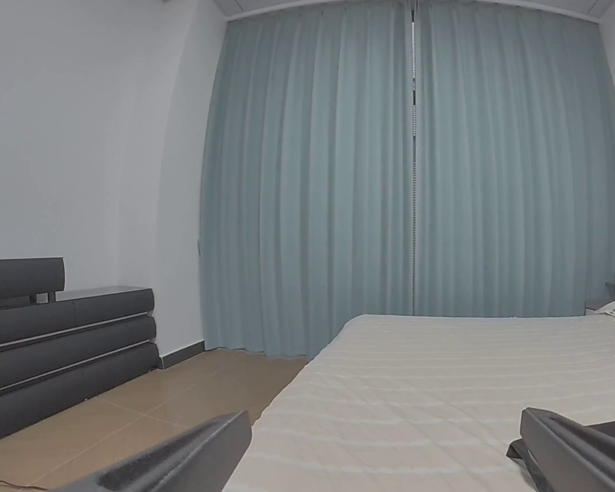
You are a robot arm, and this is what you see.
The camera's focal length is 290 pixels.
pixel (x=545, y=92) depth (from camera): 1594 millimeters.
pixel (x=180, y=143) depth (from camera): 2145 millimeters.
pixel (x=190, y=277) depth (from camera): 2270 millimeters.
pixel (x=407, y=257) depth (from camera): 1873 millimeters.
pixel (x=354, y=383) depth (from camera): 705 millimeters.
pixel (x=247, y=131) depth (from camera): 2307 millimeters.
